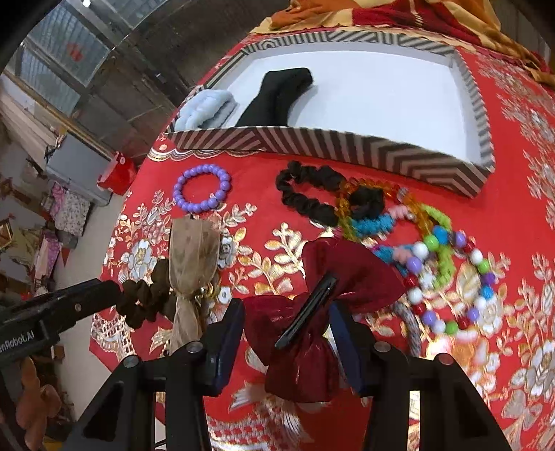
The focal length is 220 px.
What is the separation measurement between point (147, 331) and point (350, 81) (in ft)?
1.140

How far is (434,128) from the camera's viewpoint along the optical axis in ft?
0.485

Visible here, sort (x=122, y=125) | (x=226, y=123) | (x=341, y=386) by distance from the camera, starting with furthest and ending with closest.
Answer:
(x=122, y=125), (x=226, y=123), (x=341, y=386)

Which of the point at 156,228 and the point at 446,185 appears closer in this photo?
the point at 446,185

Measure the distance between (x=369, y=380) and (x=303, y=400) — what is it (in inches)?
2.87

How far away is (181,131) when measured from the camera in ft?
0.708

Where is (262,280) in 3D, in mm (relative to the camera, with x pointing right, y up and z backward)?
(-11, -39, -155)

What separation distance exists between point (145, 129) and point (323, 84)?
5.406ft

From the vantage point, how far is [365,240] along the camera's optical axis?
13.9 cm

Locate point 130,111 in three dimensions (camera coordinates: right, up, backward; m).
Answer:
(-1.018, 0.827, -1.144)

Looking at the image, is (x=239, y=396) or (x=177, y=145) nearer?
(x=239, y=396)

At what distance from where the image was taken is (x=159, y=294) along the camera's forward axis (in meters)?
0.159

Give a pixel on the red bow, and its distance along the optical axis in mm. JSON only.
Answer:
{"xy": [316, 316], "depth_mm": 113}

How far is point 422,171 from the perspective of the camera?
12.6 centimetres

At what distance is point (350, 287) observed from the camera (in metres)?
0.112

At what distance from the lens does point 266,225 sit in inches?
6.75

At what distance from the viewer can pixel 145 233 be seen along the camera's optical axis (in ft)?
0.757

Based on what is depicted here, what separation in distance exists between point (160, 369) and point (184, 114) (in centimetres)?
25.5
